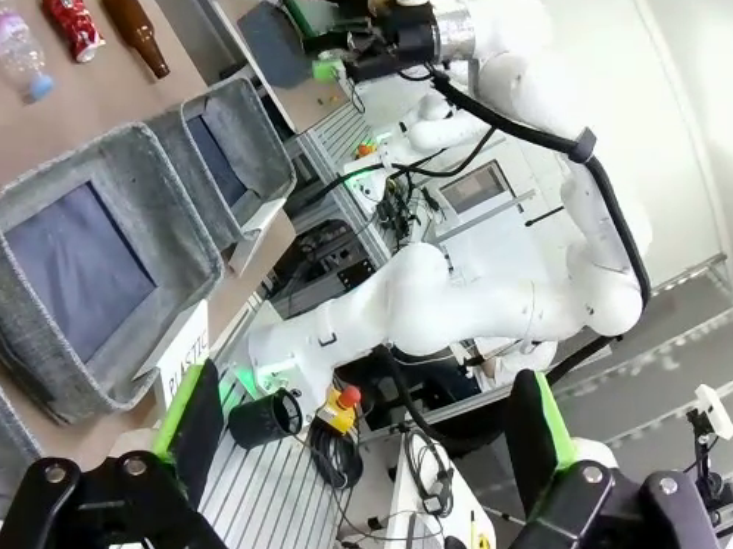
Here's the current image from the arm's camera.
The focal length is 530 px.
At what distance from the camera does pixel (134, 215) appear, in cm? 61.6 centimeters
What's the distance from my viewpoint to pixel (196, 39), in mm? 2894 millimeters
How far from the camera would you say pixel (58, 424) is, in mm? 437 millimeters
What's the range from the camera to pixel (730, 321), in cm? 283.7 centimeters
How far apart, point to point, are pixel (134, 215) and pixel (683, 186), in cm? 341.7 centimeters
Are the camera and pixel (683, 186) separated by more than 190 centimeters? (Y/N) Y
